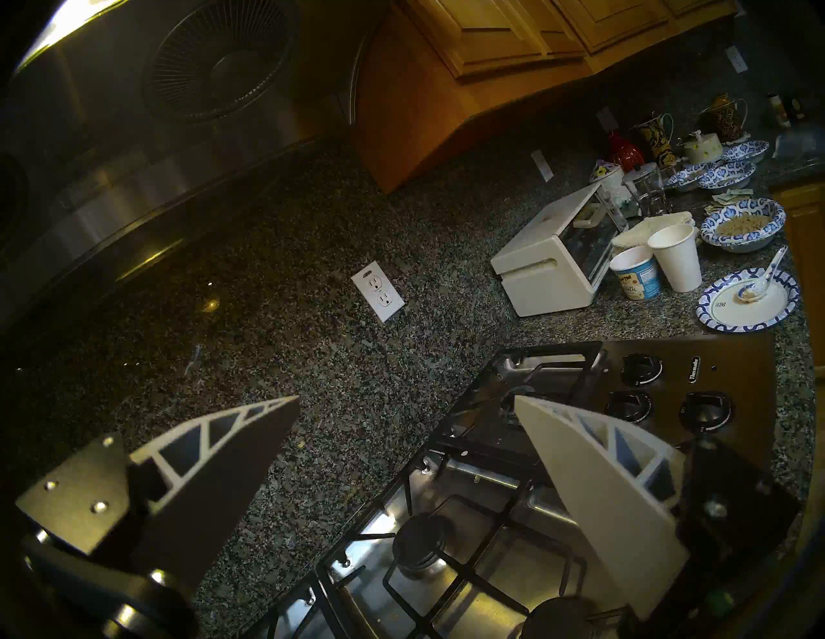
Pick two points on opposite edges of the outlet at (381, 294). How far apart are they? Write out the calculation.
True size ≈ 11.2 cm
Edge pixels: (363, 269), (394, 313)
Apparent size = √((394 − 363)² + (313 − 269)²) = 54 px
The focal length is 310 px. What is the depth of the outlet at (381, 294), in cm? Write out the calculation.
Depth = focal length × true size / apparent size = 310 × 11.2 / 54 = 64.3 cm
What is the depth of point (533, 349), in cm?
63.4
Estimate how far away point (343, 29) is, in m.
0.40
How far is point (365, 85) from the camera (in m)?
0.54
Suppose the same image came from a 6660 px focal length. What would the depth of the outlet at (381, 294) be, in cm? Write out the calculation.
Depth = focal length × true size / apparent size = 6660 × 11.2 / 54 = 1381.3 cm
